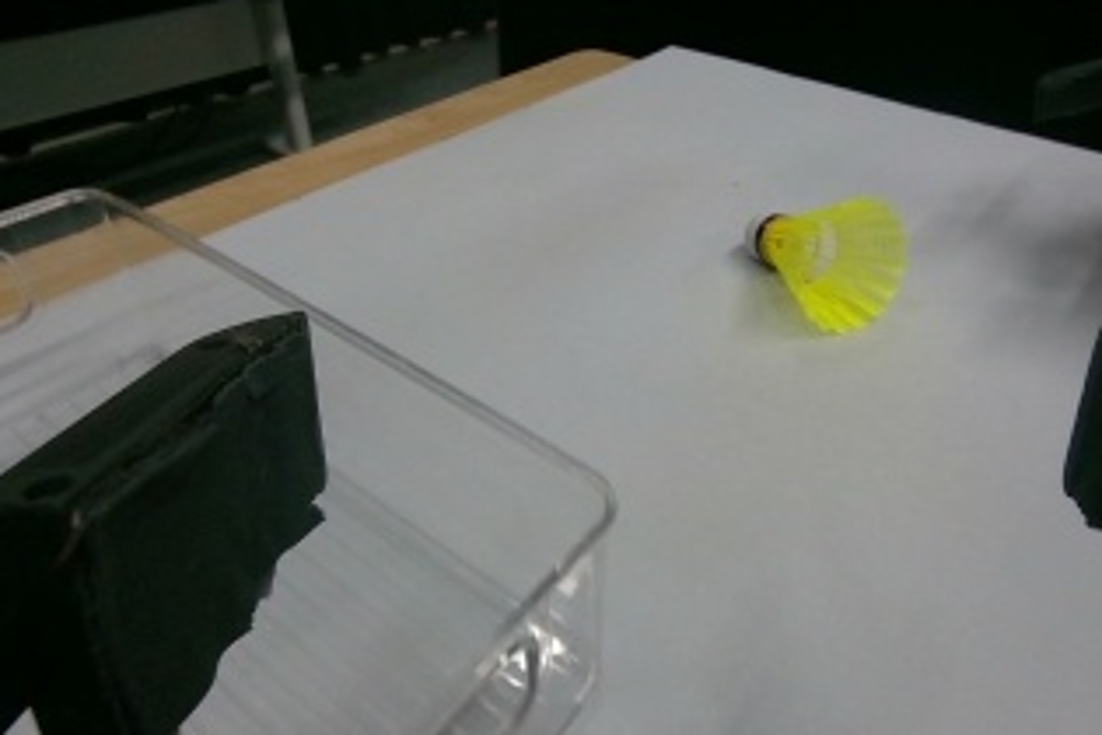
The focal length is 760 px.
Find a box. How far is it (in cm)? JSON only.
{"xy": [425, 621], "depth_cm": 23.4}
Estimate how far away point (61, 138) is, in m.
1.902
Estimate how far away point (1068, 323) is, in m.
0.376
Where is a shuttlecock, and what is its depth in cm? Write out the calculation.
Position in the image: (830, 250)
Edges: (819, 208), (844, 332)
Apparent size = √((844 - 819)² + (332 - 208)²) = 126 px
Actual size ≈ 6.1 cm
Distance from the camera = focal length × actual size / apparent size = 760 × 6.1 / 126 = 36.8 cm
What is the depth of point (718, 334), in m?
0.361
